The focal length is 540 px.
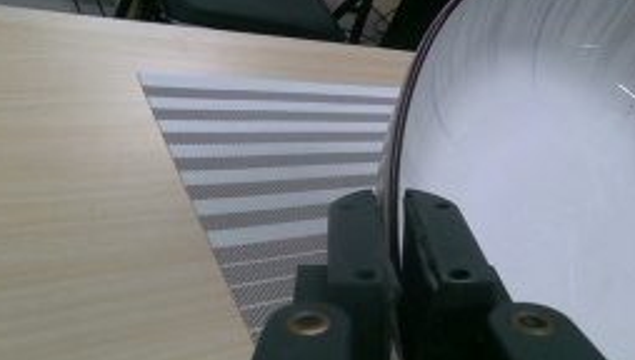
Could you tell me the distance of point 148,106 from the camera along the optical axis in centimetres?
34.6

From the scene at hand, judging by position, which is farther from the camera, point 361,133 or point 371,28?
point 371,28

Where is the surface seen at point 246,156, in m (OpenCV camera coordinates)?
(-0.045, -0.015, 0.347)

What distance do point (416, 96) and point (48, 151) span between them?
0.223 metres

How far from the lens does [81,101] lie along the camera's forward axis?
326 millimetres

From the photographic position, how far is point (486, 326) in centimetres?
7.1

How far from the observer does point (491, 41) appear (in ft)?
0.547

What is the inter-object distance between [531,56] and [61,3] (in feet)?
5.376

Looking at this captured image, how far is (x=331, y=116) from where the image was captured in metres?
0.421

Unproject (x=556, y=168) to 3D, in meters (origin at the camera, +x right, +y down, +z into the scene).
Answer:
(0.078, -0.004, 0.174)

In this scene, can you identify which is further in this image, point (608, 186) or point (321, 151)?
point (321, 151)

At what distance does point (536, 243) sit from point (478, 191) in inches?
1.03

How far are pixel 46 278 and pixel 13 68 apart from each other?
0.150 metres

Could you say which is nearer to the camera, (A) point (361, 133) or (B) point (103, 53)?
(B) point (103, 53)

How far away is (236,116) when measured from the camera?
1.225ft

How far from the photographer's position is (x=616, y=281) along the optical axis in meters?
0.173

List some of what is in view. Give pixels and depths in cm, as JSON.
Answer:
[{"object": "plate", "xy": [608, 228], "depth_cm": 17.8}]

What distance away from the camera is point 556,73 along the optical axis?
0.179 m
